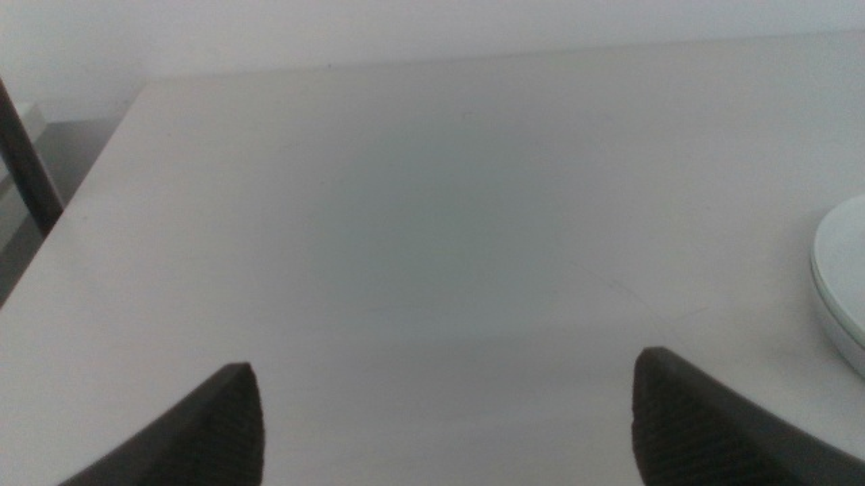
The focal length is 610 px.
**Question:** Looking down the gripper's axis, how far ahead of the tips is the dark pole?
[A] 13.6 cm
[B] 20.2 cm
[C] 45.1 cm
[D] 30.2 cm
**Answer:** D

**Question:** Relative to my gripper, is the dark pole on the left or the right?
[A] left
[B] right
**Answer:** A

